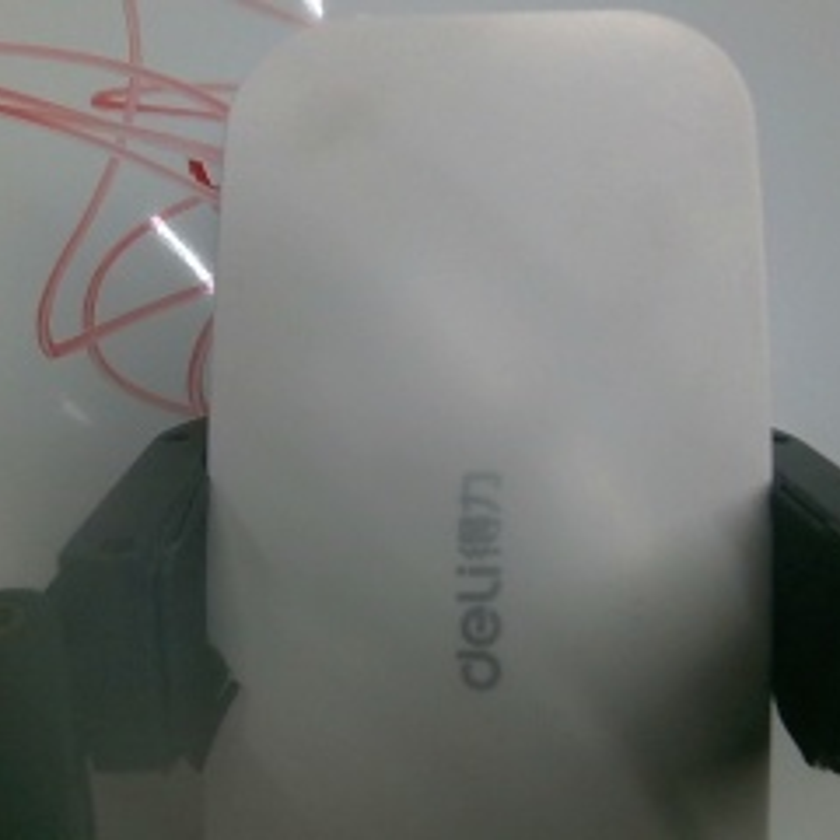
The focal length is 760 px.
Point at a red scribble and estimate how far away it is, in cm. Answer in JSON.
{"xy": [148, 96], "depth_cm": 11.6}
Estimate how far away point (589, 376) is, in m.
0.077
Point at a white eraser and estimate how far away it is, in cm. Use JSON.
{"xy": [488, 376], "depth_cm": 7.7}
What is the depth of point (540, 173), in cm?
7.9
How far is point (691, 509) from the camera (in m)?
0.077
